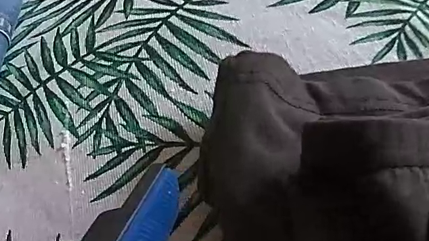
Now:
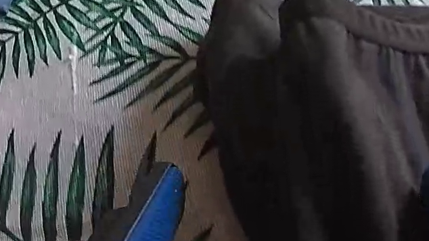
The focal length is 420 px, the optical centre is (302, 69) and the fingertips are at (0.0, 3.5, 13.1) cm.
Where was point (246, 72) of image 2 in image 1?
[258, 167]
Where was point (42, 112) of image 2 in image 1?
[38, 211]
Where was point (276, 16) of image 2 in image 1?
[289, 97]
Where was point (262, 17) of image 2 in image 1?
[273, 99]
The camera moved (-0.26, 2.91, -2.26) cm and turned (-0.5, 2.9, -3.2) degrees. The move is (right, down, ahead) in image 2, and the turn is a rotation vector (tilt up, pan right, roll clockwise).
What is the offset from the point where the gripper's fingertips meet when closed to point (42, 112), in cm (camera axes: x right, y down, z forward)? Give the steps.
In image 1: (38, 211)
Lens distortion: too large to triangulate
Depth: about 14.4 cm
Right of the camera: about -10.4 cm
Down from the camera: about 1.7 cm
Offset = (right, down, depth) - fingertips = (-10.4, 1.7, 14.4) - (0.0, 3.5, 13.1) = (-10.4, -1.8, 1.3) cm
Is that point where the fingertips would close? no
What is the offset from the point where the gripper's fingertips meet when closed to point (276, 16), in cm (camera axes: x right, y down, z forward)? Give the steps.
In image 1: (289, 97)
Lens distortion: small
Corrected for the turn = (289, 97) rotated by (0.5, -2.9, 3.2) degrees = (266, 92)
Shift in y = 92 - 16 = 76 px
Pixels from centre = 92 - 69 = 23 px
Depth = (focal length * move down - pixels from centre * move ahead) / shift = (420 * 2.91 - 23 * (-2.26)) / 76 = (1222.2 - (-51.98)) / 76 = 1274.18 / 76 = 16.8 cm
Right of the camera = (x - centre x) * depth / focal length = (276 - 302) * 16.8 / 420 = -1.0 cm
Down from the camera = (y - centre y) * depth / focal length = (16 - 69) * 16.8 / 420 = -2.1 cm
Offset = (right, down, depth) - fingertips = (-1.0, -2.1, 16.8) - (0.0, 3.5, 13.1) = (-1.0, -5.6, 3.7) cm
Is that point where the fingertips would close? no
